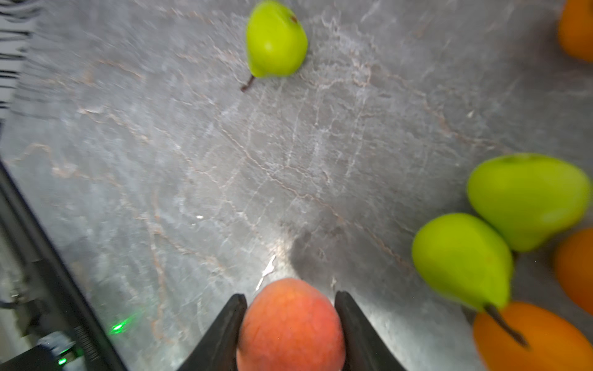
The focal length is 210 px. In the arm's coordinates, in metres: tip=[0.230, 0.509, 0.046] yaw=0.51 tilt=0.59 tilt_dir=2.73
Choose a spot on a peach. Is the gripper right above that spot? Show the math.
Peach: at (290, 324)
Spot straight below the gripper: (287, 303)
Gap right in the image ≈ 0.010 m
Gap up in the image ≈ 0.007 m (as if seen from straight overhead; perspective puts the point's pixel below the landing spot)
Image right, in the arm's axes = (cos(yaw), sin(yaw)) = (cos(0.51), sin(0.51)) = (0.873, 0.488)
Image up, in the arm's axes = (-sin(yaw), cos(yaw)) = (-0.488, 0.873)
Move = gap right · image right + gap up · image up = 0.010 · (0.873, 0.488) + 0.007 · (-0.488, 0.873) = (0.005, 0.011) m
Goal = tip + move = (0.230, 0.509) + (0.005, 0.011) = (0.235, 0.520) m
Length of the move = √(0.005² + 0.011²) = 0.012 m
Lined up (within 0.02 m)? 0.012 < 0.02, so yes
